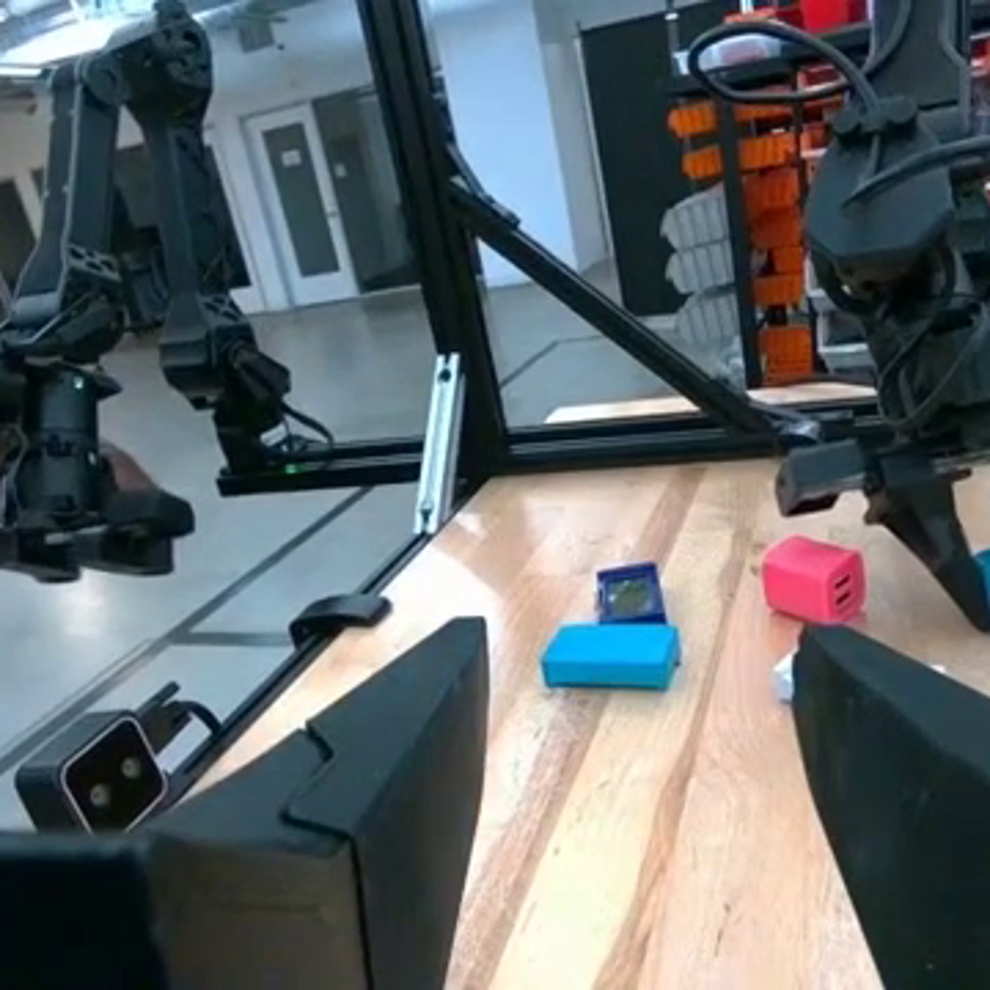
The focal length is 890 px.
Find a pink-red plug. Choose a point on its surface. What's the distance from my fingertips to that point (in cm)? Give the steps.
Where the fingertips would meet: at (636, 649), depth ≈ 10.9 cm
Pink-red plug: at (815, 581), depth ≈ 43.0 cm
Ahead = object depth - fingertip depth = 43.0 - 10.9 = 32.1 cm
Right of the fingertips ≈ 11.8 cm
Down from the fingertips ≈ 2.2 cm
Total distance = sqrt(ahead^2 + right^2 + down^2) = sqrt(32.1^2 + 11.8^2 + 2.2^2) = 34.3 cm
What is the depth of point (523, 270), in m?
0.672
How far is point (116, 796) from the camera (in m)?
0.371
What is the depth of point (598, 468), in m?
0.716
